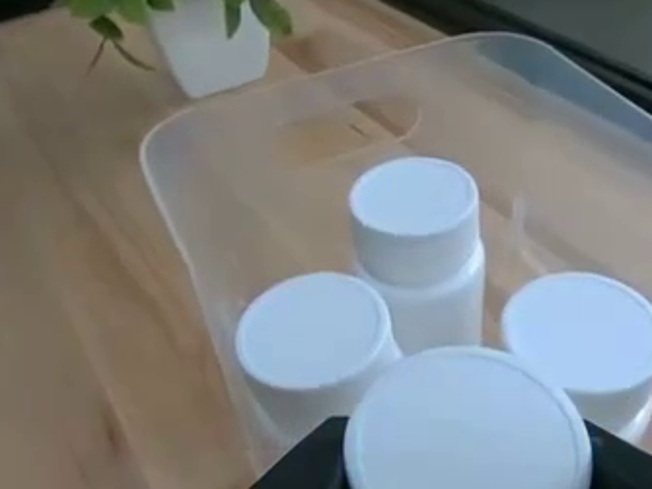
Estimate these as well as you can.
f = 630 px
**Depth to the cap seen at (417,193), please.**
About 176 millimeters.

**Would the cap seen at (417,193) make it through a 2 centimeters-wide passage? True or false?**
False.

